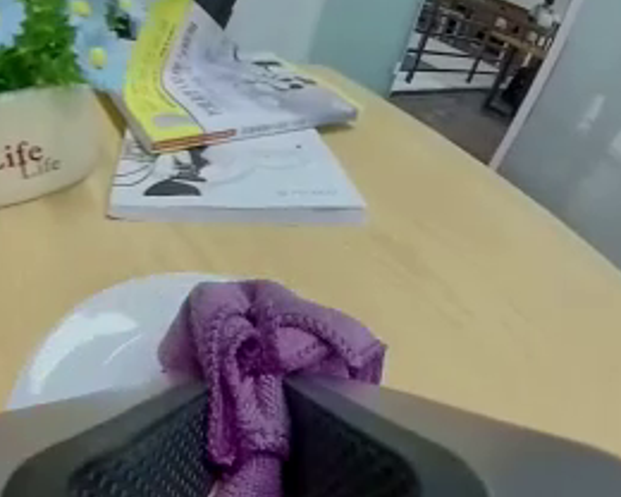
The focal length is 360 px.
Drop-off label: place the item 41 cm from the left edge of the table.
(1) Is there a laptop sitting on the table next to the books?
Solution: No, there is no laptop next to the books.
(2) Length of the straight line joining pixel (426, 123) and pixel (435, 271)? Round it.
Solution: 259 cm
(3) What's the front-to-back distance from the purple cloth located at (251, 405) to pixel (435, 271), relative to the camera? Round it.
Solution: 18 cm
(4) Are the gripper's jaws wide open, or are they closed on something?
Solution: The gripper is closed on a purple cloth.
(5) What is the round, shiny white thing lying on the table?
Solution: A white plate.
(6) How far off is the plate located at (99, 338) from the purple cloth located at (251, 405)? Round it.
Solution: 10 cm
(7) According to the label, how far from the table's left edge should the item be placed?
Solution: It should be placed 41 cm from the left edge.
